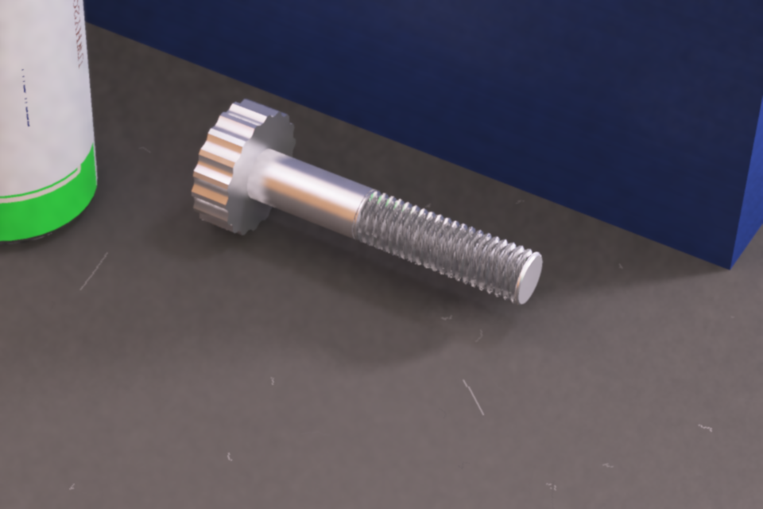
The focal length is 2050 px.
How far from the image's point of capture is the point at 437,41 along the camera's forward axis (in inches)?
24.19

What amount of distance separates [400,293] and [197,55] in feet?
0.418

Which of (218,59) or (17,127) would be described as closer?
(17,127)

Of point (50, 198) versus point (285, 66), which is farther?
point (285, 66)

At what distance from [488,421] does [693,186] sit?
0.097 m

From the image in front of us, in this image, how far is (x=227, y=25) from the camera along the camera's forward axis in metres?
0.657

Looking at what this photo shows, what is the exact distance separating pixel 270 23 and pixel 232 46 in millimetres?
21

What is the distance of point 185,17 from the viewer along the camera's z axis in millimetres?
665

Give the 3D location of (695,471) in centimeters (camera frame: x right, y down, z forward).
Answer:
(8.3, 5.8, 54.5)

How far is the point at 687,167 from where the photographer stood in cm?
59.2

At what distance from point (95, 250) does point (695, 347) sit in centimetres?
17.7

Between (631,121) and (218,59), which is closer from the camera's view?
(631,121)

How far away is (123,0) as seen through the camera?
2.218 ft

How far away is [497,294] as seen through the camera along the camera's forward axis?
57.4cm

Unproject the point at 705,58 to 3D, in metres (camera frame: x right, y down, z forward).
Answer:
(0.089, -0.054, 0.566)

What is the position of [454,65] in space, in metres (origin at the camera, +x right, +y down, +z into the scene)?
(0.022, -0.057, 0.616)

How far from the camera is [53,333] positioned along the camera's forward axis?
1.896ft

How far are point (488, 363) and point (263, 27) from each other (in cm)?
14.4

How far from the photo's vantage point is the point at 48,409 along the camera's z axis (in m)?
0.556

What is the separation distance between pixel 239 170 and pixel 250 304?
39 mm

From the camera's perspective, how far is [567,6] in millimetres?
581
